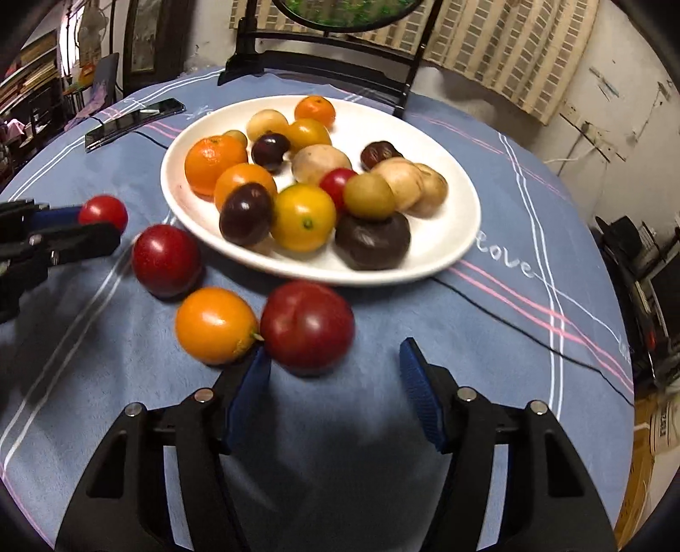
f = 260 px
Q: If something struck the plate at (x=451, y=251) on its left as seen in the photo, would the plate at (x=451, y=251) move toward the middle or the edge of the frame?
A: the edge
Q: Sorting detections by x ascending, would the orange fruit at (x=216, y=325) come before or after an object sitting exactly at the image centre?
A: before
